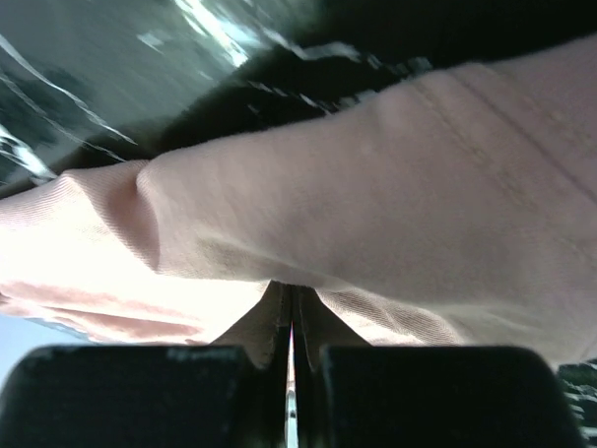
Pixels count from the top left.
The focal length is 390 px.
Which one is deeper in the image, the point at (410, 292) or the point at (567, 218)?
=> The point at (410, 292).
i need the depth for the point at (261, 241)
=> About 8.9 cm.
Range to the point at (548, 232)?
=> About 6.7 cm.
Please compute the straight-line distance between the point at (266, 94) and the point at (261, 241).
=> About 3.3 cm.
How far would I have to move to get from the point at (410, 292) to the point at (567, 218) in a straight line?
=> About 3.3 cm.
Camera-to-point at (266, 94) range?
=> About 7.5 cm.
